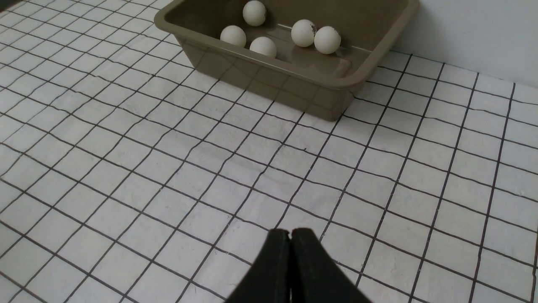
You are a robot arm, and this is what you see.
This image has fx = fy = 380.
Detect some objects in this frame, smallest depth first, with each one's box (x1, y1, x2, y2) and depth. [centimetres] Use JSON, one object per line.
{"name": "brown plastic bin", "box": [154, 0, 419, 120], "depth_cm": 43.4}
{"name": "white ball", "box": [249, 37, 277, 58], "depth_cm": 56.1}
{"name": "white ball", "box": [314, 26, 341, 54], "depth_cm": 58.2}
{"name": "white ball", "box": [220, 25, 246, 48], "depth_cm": 58.5}
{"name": "white ball", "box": [291, 19, 316, 47], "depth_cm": 59.4}

